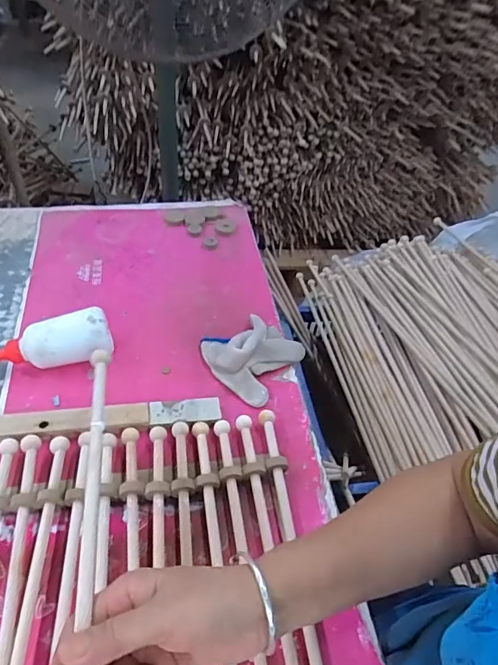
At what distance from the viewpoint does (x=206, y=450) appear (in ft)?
1.624

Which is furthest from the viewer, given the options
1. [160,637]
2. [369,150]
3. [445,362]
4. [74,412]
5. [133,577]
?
[369,150]

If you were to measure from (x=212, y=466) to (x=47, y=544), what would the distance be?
0.572 ft

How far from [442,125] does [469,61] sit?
17.8cm

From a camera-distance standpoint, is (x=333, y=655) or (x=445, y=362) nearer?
(x=333, y=655)

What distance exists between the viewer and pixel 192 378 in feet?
1.891

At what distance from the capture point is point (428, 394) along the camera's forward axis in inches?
33.10

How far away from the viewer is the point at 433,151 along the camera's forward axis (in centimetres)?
153.4

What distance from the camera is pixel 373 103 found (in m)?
1.375

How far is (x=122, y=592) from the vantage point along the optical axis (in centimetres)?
29.6

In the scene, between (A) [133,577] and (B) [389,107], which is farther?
(B) [389,107]

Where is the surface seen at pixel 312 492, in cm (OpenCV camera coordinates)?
(6.8, 17.1, 47.4)

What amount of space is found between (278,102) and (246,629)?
1.354 meters

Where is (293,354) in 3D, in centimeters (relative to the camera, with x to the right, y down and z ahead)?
(5.8, 3.0, 59.1)

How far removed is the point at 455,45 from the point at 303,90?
1.429 feet

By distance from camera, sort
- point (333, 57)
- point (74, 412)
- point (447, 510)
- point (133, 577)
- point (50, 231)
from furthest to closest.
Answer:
point (333, 57) → point (50, 231) → point (74, 412) → point (447, 510) → point (133, 577)

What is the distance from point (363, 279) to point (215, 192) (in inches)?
26.38

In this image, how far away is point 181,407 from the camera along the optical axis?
1.721 ft

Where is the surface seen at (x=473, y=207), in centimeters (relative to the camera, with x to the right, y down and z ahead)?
(81.3, -44.8, 166.5)

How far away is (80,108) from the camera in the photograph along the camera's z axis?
4.182 ft

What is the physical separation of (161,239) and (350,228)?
3.368ft

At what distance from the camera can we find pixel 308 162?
4.851 ft

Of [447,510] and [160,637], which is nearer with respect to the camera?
[160,637]
